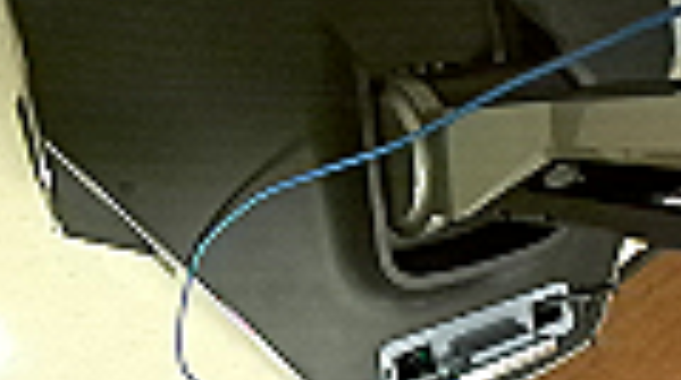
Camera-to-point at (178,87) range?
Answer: around 0.389 m
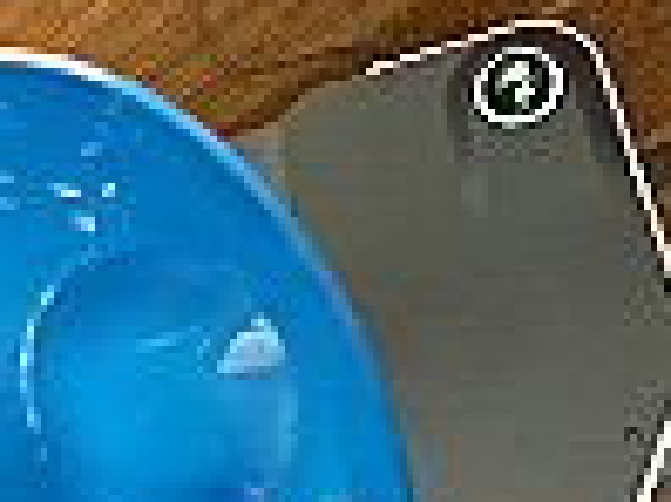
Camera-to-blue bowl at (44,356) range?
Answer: around 0.178 m
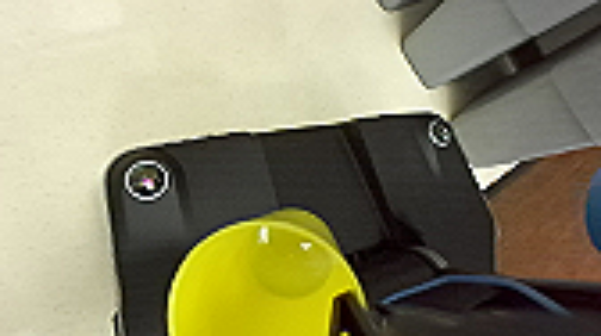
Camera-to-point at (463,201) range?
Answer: around 0.623 m
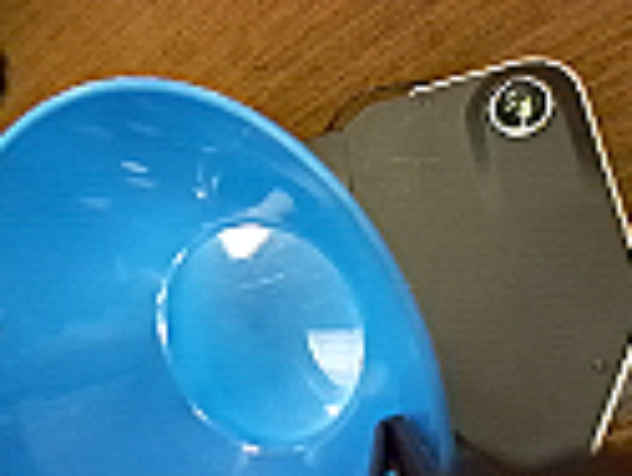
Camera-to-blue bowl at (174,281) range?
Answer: around 0.196 m
